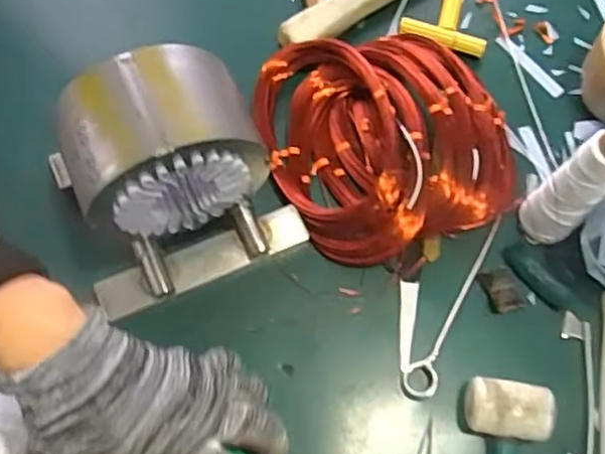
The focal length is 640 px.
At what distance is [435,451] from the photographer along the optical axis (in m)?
0.56

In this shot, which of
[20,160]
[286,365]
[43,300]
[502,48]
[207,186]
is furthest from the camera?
[20,160]

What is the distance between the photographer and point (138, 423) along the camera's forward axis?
0.32 metres

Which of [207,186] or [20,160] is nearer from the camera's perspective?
[207,186]

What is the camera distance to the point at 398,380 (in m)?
0.58

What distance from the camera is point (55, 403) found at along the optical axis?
31.9 centimetres

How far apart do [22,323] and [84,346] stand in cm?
3.2

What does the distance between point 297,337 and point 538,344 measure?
234 millimetres

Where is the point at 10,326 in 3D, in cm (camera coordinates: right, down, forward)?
(-14.3, 4.9, 32.4)

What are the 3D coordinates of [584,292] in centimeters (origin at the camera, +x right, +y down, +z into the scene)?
(27.9, 6.5, 61.0)

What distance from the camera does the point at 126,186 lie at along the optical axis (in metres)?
0.48

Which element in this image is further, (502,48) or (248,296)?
(502,48)

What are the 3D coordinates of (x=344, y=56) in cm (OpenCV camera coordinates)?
(4.5, -17.5, 65.8)

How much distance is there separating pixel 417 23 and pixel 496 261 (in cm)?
28.6

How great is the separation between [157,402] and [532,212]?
1.404ft

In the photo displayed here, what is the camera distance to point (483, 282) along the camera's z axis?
2.013 feet

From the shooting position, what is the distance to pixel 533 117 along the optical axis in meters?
0.70

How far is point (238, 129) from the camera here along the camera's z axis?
485mm

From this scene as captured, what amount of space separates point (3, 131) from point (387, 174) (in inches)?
19.68

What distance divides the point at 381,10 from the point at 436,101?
0.506ft

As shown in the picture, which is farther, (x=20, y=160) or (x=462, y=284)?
(x=20, y=160)

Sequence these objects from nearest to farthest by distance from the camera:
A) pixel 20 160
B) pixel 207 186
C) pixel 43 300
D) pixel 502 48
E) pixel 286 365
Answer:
pixel 43 300 → pixel 207 186 → pixel 286 365 → pixel 502 48 → pixel 20 160

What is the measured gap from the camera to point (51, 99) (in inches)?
32.72
